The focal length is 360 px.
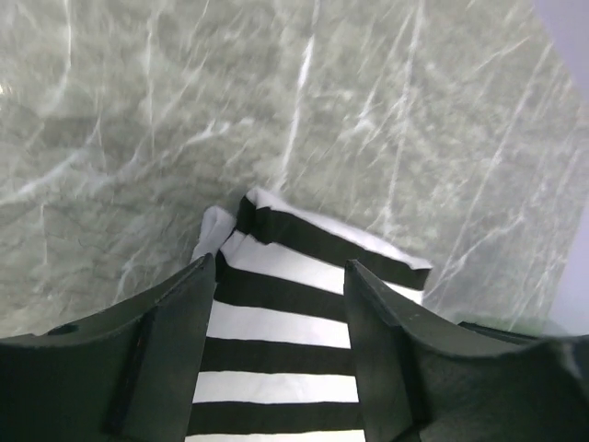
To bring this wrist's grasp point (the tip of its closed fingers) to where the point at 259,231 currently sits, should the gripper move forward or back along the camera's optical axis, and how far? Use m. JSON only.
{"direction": "forward", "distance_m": 0.045}

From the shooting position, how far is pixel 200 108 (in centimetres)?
18.9

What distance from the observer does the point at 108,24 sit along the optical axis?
0.157 m

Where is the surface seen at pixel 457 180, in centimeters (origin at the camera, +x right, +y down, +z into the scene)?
(16.3, -4.3, 35.4)

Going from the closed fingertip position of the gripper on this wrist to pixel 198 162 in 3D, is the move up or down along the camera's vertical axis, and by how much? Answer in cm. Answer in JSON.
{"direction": "up", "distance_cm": 5.1}

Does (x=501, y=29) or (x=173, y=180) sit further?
(x=501, y=29)

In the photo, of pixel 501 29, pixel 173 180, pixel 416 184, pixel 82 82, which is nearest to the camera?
pixel 82 82

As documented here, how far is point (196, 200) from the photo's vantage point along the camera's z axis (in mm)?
199

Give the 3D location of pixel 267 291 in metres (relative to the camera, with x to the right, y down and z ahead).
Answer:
(-0.015, 0.039, 0.208)

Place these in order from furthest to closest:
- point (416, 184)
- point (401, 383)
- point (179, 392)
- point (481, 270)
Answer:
point (481, 270) → point (416, 184) → point (179, 392) → point (401, 383)

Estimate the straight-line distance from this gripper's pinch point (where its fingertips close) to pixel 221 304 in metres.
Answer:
0.057

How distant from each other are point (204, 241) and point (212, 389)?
3.24 inches

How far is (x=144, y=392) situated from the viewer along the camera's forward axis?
0.081 m

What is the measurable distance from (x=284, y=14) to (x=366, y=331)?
185 mm

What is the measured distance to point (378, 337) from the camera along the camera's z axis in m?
0.089

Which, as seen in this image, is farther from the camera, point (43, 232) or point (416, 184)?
point (416, 184)

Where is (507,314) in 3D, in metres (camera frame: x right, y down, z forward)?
(0.305, 0.129, 0.507)

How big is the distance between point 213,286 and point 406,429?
0.092m

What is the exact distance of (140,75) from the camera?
0.169m

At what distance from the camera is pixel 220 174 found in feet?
0.668

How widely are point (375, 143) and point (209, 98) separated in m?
0.135

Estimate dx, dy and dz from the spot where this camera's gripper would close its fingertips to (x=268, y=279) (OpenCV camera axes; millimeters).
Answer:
(-8, 14, 57)

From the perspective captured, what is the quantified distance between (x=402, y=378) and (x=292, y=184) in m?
0.176

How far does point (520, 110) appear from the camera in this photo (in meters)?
0.402

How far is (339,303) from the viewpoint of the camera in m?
0.254

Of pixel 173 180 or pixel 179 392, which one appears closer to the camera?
pixel 179 392

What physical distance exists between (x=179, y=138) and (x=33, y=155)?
0.064 meters
